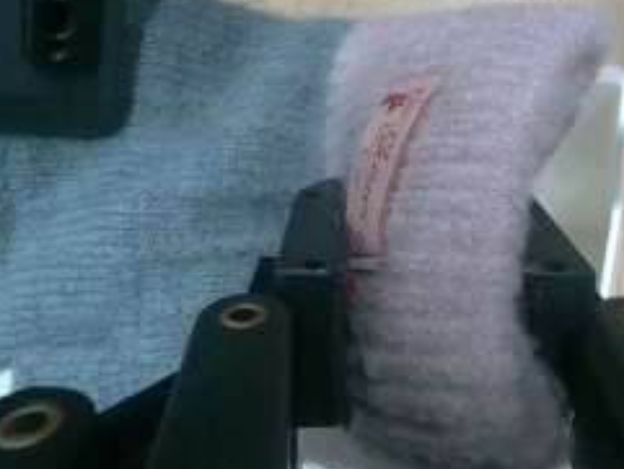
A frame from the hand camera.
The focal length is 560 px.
Q1. Looking from the camera, how much further away is pixel x=213, y=265 than pixel x=291, y=265? Roughly is fine.
A1. The gap is 4 centimeters.

Q2. How far does the camera sit from the pink cuff at x=456, y=159? Roughly is fine.
A2. Close to 9 centimeters.

Q3. how far past pixel x=495, y=459 is pixel x=376, y=60, depth-wise
Roughly is fine.
A3. Depth difference is 5 centimeters.

Q4. What is the distance between the camera and pixel x=539, y=270? Roughly is fine.
A4. Roughly 8 centimeters.

Q5. Quick one: depth of pixel x=122, y=343? Roughly is fine.
A5. The camera is 11 centimeters from pixel x=122, y=343.

Q6. Can you tell how far pixel x=444, y=320 is from the camera? Roughly is fine.
A6. It's roughly 8 centimeters from the lens.

